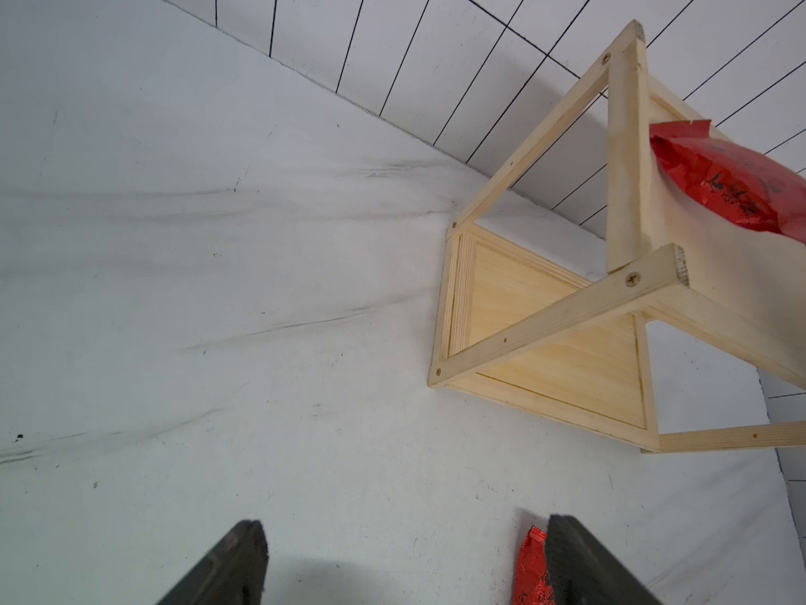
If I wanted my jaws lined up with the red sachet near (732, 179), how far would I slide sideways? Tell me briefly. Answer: From here, 185 millimeters right.
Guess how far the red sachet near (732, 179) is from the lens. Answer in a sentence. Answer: It's about 200 millimeters away.
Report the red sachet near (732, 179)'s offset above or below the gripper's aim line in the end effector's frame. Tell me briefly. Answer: A correction of 65 millimeters up.
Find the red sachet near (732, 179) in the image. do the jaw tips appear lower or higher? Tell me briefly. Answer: In the image, the jaw tips appear lower than the red sachet near (732, 179).
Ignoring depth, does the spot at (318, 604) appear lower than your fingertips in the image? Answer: Yes.
